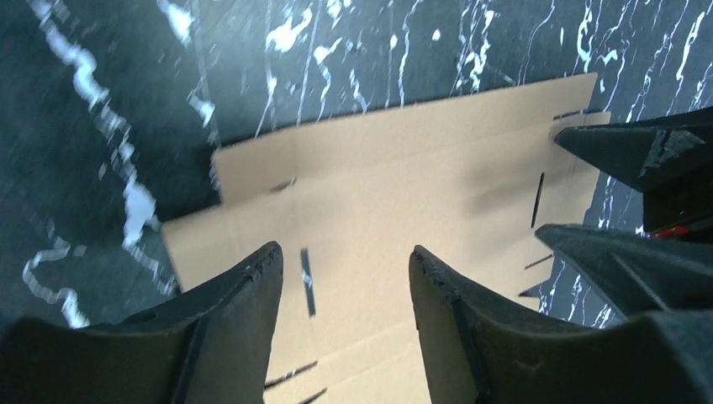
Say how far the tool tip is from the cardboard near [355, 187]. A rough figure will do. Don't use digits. Six centimetres.
